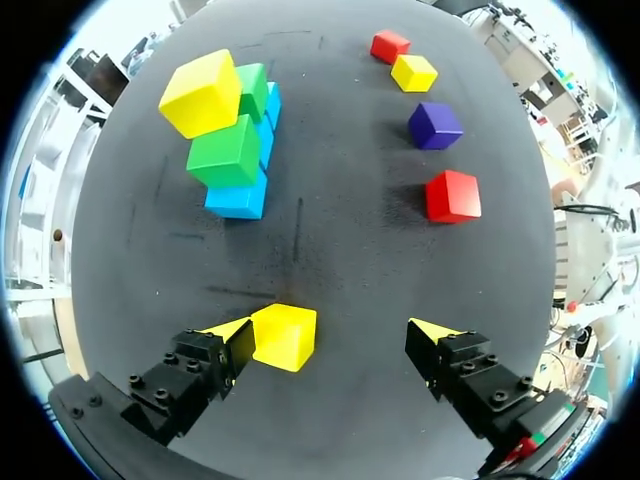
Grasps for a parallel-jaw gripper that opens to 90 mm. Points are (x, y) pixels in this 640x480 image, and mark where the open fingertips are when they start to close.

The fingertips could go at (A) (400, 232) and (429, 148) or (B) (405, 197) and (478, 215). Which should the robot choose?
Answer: B

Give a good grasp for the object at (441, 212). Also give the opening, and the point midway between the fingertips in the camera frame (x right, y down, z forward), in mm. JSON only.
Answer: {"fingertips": [[428, 243], [457, 167]], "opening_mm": 74, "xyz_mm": [87, -32, 140]}

